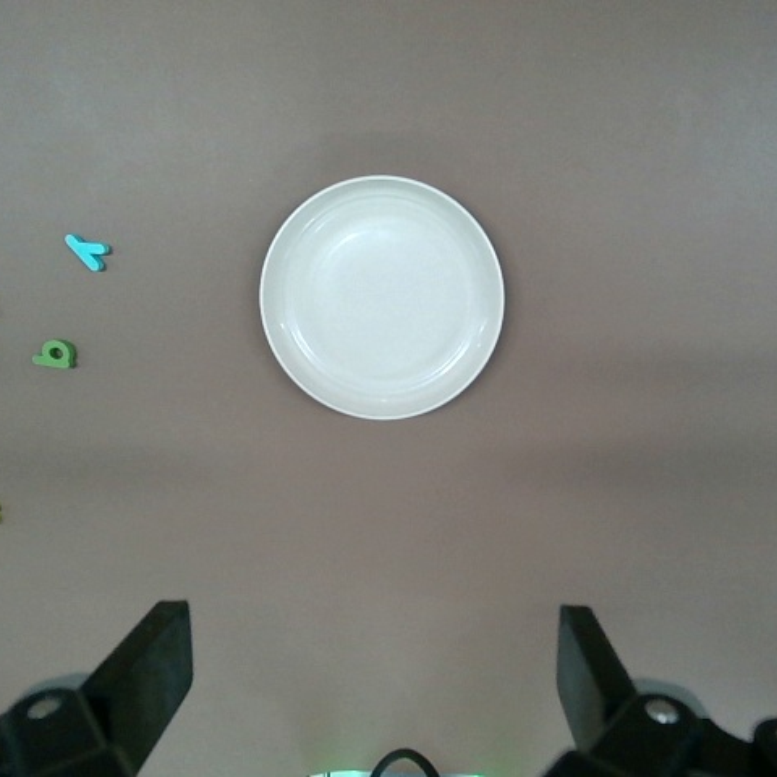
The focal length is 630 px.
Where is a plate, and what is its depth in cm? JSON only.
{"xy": [382, 284], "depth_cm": 52.3}
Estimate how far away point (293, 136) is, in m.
0.498
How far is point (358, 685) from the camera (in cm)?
63.6
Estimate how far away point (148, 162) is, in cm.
50.4
